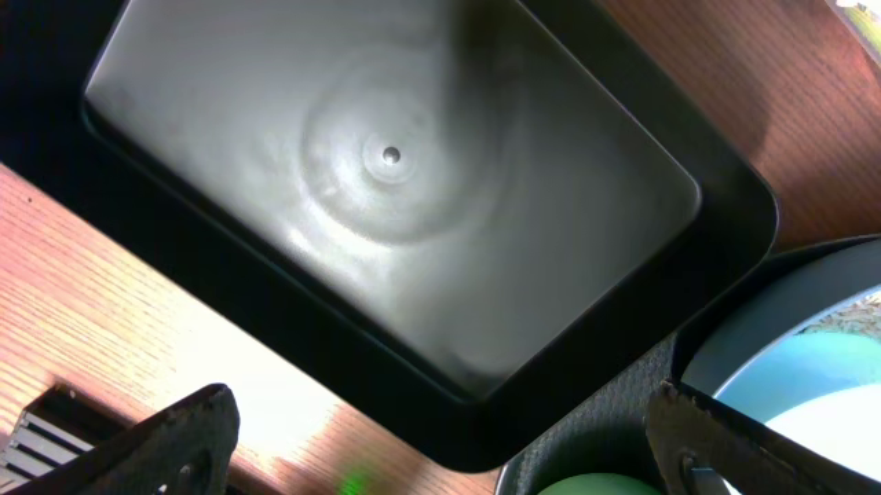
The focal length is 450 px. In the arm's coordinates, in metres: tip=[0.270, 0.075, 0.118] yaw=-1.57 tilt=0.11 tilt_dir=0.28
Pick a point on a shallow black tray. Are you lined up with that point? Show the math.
Shallow black tray: pixel (470, 432)
Spot straight below the gripper: (450, 226)
Error right in the picture ~ 0.013 m
Error up in the picture ~ -0.110 m
Picture right, in the arm's axes = (cos(yaw), sin(yaw)) = (cos(-1.57), sin(-1.57)) = (0.001, -1.000)
Picture up, in the arm's axes = (-sin(yaw), cos(yaw)) = (1.000, 0.001)
Move = error right * picture right + error up * picture up = 0.013 * (0.001, -1.000) + (-0.110) * (1.000, 0.001) = (-0.110, -0.013) m
Target = tip + move = (0.270, 0.075) + (-0.110, -0.013) = (0.160, 0.062) m
Length of the move = sqrt((-0.110)**2 + (-0.013)**2) = 0.111 m
Lined up (within 0.02 m)? 0.111 >= 0.02, so no
